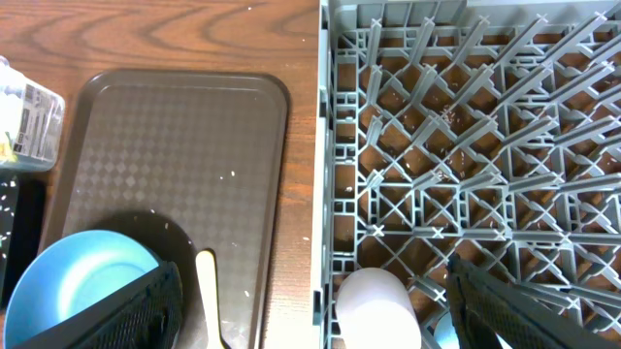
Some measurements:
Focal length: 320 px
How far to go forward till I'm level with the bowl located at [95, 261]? approx. 0.236 m
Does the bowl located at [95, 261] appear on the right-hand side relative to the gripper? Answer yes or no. no
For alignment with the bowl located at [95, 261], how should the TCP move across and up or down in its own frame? left 0.268 m / down 0.193 m
